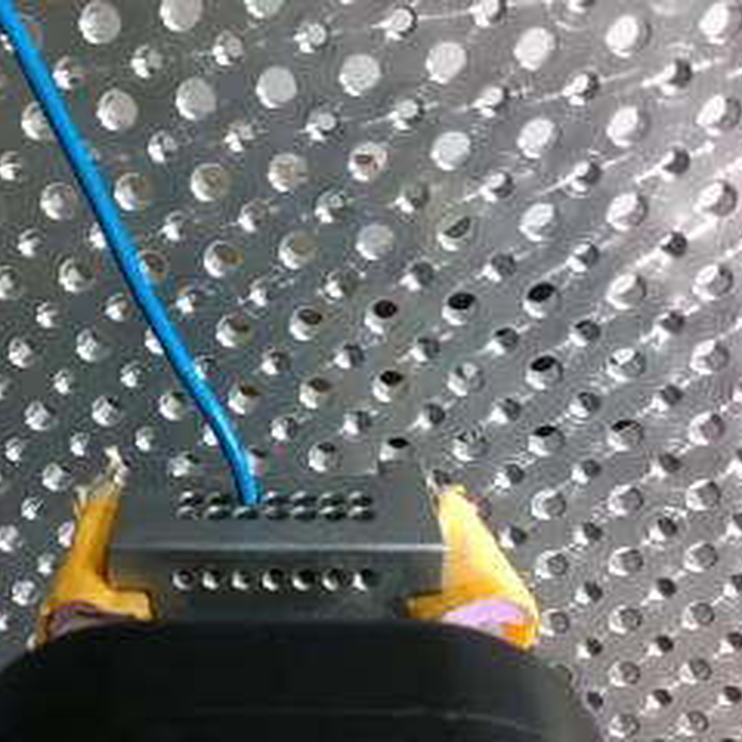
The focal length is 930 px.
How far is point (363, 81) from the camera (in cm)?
22.1
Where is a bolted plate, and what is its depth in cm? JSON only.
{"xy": [517, 224], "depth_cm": 23.0}
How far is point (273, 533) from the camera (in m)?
0.123
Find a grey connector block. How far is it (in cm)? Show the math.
Position in the image: (323, 554)
Endpoints: (112, 547), (439, 540)
Span in the image = sqrt((439 - 112)^2 + (547 - 540)^2) = 327 px
Real span ≈ 4.3 cm
Distance from the camera = focal length * real span / span in the image = 930 * 4.3 / 327 = 12.2 cm
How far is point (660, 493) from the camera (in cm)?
25.5
